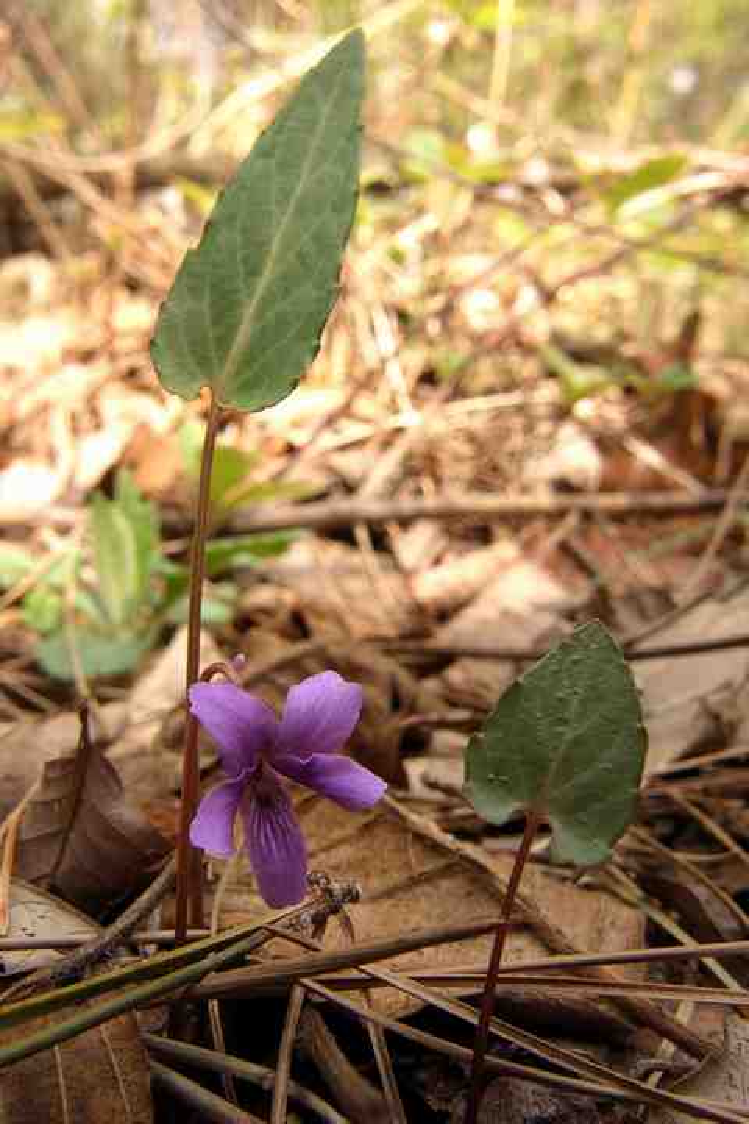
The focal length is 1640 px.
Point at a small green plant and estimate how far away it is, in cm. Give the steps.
Position in the image: (559, 771)
Edge pixels: (465, 1123), (596, 622)
Size in pixels = sqrt((596 - 465)**2 + (1123 - 622)**2) = 518 px
True size ~ 4.6 cm
Depth = focal length * true size / size in pixels = 1640 * 4.6 / 518 = 14.6 cm
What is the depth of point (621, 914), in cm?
17.6
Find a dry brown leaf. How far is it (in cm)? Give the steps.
Position in the image: (436, 893)
Edge pixels: (217, 865), (642, 937)
Size in pixels = sqrt((642 - 217)**2 + (937 - 865)**2) = 431 px
True size ~ 4.6 cm
Depth = focal length * true size / size in pixels = 1640 * 4.6 / 431 = 17.5 cm
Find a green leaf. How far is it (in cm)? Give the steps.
Position in the image: (270, 248)
Edge pixels: (214, 392), (361, 33)
Size in pixels = sqrt((361 - 214)**2 + (392 - 33)**2) = 388 px
True size ~ 3.6 cm
Depth = focal length * true size / size in pixels = 1640 * 3.6 / 388 = 15.2 cm
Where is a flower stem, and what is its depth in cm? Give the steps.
Position in the image: (194, 670)
Edge pixels: (180, 937), (212, 398)
Size in pixels = sqrt((212 - 180)**2 + (937 - 398)**2) = 540 px
True size ~ 5.0 cm
Depth = focal length * true size / size in pixels = 1640 * 5.0 / 540 = 15.2 cm
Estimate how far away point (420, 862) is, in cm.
17.7
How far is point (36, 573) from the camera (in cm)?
29.4
